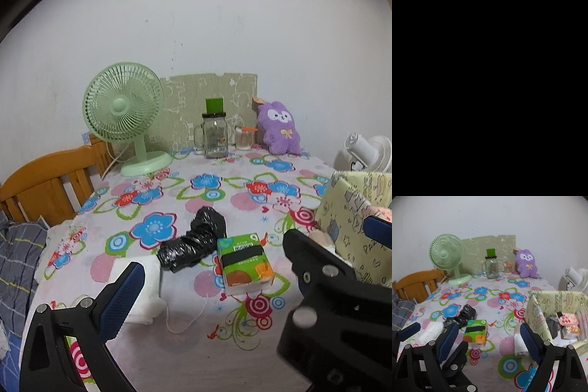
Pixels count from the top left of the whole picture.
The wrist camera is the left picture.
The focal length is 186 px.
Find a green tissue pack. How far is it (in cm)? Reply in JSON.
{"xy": [244, 264], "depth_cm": 19.8}
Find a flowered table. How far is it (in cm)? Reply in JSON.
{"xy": [188, 347], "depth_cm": 14.4}
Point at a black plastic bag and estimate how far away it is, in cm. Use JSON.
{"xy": [194, 244], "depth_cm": 23.0}
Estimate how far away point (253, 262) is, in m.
0.198
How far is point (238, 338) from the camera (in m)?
0.152
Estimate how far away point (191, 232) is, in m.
0.246
